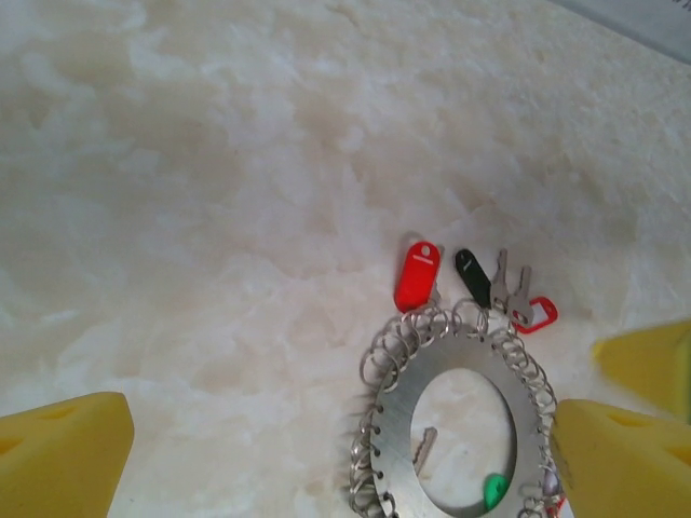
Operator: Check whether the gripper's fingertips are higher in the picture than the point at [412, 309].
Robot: No.
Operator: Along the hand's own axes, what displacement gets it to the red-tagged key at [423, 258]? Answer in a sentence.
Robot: The fingertips will meet the red-tagged key at [423, 258] after a gripper-frame move of 5.2 centimeters right, 4.5 centimeters down and 17.6 centimeters forward.
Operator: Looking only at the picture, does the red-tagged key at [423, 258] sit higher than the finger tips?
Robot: Yes.
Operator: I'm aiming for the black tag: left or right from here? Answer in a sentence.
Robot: The lateral correction needed for the black tag is to the right.
